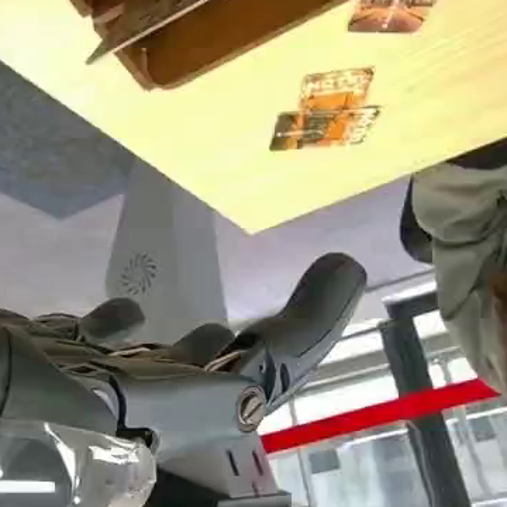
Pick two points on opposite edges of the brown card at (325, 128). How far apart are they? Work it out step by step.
Real size ≈ 8.6 cm
Endpoints: (275, 132), (371, 126)
Size in pixels = √((371 − 275)² + (132 − 126)²) = 96 px
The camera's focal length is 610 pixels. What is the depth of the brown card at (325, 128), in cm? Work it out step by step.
Distance = focal length × real size ÷ size in pixels = 610 × 8.6 ÷ 96 = 54.6 cm
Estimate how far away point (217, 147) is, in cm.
52.7
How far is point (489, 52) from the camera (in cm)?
46.4
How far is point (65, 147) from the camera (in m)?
1.91
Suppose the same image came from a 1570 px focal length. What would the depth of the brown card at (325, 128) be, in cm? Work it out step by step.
Distance = focal length × real size ÷ size in pixels = 1570 × 8.6 ÷ 96 = 140.6 cm
